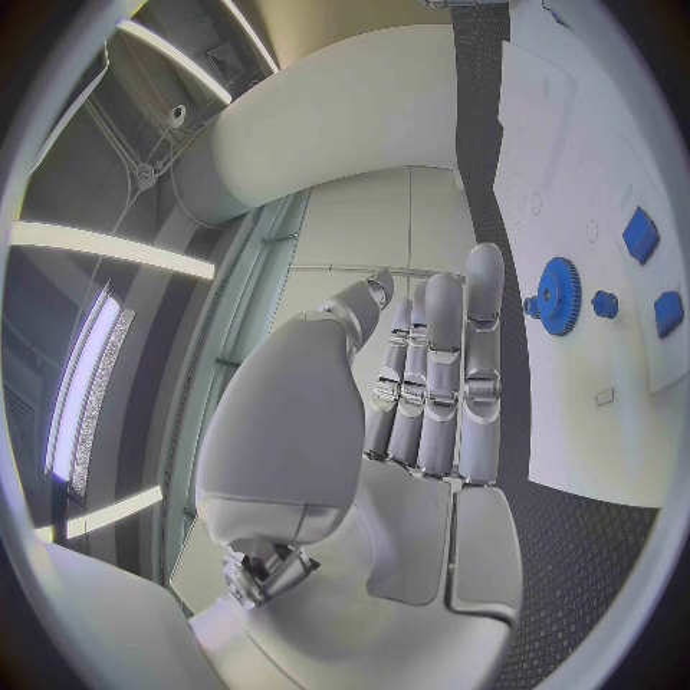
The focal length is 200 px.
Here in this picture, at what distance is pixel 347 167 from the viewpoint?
1.135m

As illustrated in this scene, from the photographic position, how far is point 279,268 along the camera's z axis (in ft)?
6.043

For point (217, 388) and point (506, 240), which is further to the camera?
point (217, 388)

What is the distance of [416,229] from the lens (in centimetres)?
115.9

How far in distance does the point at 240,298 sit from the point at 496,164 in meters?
2.121

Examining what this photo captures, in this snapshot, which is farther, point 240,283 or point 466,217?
point 240,283

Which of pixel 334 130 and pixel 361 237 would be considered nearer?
pixel 334 130

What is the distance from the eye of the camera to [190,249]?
1442mm

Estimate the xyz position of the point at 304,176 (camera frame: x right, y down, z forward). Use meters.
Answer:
(-0.324, -0.997, 1.201)

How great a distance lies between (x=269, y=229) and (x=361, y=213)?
1367 millimetres

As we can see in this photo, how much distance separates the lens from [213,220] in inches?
59.26

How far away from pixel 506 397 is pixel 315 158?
4.731 ft

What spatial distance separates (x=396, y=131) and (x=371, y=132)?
0.478 feet

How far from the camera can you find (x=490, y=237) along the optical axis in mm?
294

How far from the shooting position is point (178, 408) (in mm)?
1193

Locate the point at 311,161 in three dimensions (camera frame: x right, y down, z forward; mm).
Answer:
(-255, -1016, 1101)

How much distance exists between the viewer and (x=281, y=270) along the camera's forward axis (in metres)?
1.808
